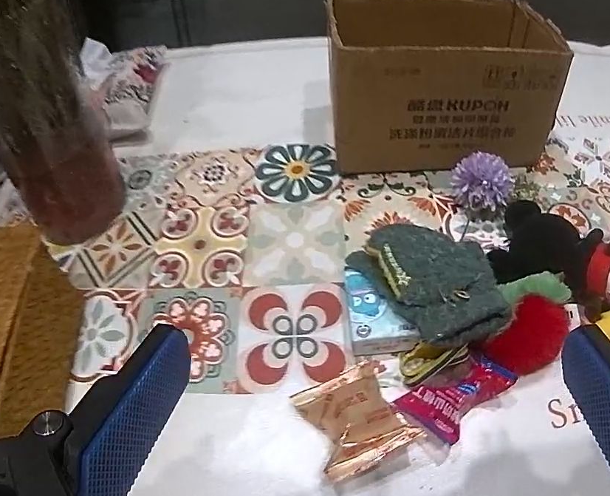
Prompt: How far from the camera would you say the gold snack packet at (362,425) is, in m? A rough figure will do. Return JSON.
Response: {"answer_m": 0.28}

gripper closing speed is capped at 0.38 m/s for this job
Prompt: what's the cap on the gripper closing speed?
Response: 0.38 m/s

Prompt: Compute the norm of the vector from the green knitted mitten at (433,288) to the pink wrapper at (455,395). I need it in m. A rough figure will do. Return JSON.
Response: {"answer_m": 0.08}

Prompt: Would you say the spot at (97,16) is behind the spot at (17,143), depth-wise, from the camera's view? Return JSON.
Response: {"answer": true}

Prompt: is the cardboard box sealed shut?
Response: no, its top is open.

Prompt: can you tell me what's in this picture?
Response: a gripper with blue pads is over a table with a tile-patterned covering, where a cardboard box, a dark green knitted item, wrapped snacks, soft toys and a purple flower are laid out.

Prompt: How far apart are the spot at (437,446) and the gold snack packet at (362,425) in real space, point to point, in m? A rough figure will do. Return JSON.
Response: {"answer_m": 0.06}

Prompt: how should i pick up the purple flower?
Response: gently by the stem, without crushing the petals

